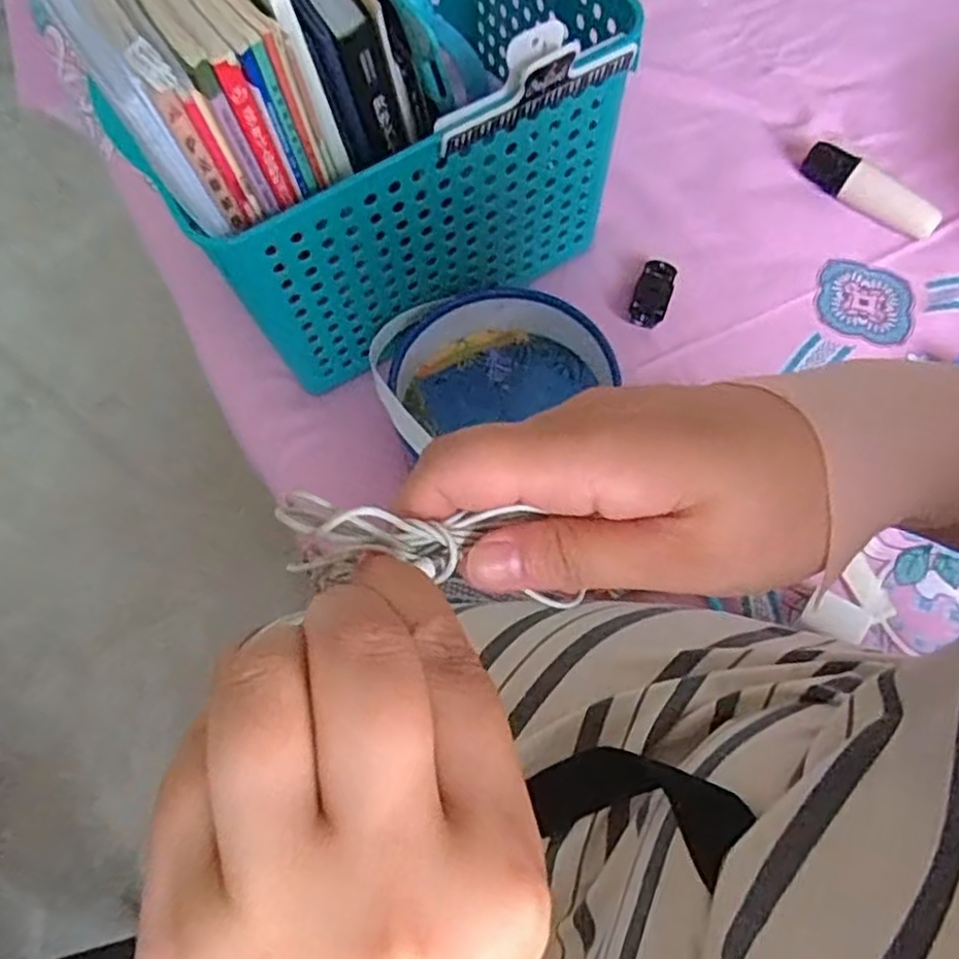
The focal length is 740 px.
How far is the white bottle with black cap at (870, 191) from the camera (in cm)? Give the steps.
Opposite edges: (806, 153), (935, 230)
Actual size ≈ 14.0 cm
Apparent size = √((935 − 806)² + (230 − 153)²) = 150 px
Depth = focal length × actual size / apparent size = 740 × 14.0 / 150 = 69.1 cm
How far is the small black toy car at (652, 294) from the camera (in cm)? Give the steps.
Opposite edges: (663, 260), (641, 328)
Actual size ≈ 6.4 cm
Apparent size = √((663 − 641)² + (328 − 260)²) = 71 px
Depth = focal length × actual size / apparent size = 740 × 6.4 / 71 = 66.7 cm
